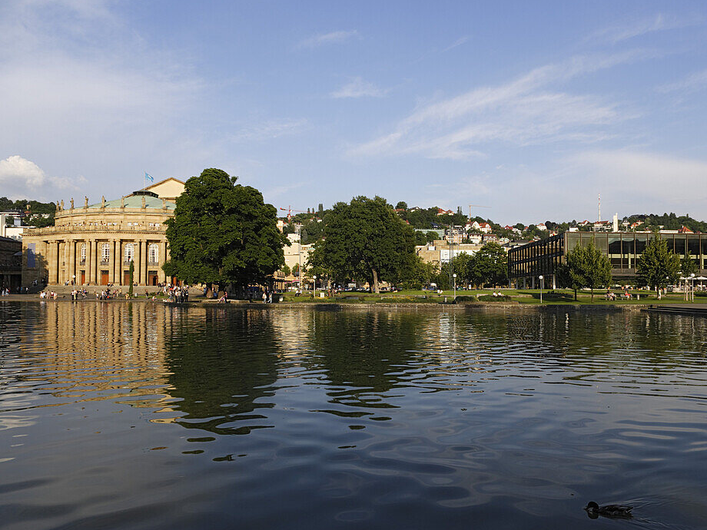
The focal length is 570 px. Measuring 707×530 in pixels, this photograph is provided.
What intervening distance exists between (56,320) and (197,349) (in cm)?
2359

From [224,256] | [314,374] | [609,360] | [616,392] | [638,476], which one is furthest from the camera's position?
[224,256]

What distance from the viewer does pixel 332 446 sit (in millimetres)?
9355

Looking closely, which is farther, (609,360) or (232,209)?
(232,209)

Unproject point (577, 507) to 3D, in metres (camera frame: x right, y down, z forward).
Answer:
(2.68, 2.90, 6.71)

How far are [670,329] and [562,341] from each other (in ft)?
43.6

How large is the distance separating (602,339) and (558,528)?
1021 inches

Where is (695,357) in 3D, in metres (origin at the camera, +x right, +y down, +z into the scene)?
(13.37, 3.63, 21.79)

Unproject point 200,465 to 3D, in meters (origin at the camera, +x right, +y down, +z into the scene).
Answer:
(-2.24, 2.93, 8.47)

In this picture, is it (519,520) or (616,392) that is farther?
(616,392)

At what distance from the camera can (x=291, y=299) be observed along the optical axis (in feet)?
262

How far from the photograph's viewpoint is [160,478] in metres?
7.88

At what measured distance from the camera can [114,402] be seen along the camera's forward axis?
1308 cm

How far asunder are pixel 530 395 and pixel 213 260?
6315 centimetres

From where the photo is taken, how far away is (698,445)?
934cm

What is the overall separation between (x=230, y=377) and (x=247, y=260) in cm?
5781

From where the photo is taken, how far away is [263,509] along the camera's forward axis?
22.3 ft

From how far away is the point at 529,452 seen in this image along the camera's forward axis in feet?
29.3

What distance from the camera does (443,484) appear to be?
24.9ft

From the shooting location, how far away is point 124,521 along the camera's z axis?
6.53 m

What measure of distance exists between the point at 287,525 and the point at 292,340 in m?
21.6

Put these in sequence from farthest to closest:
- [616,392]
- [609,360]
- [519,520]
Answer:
1. [609,360]
2. [616,392]
3. [519,520]
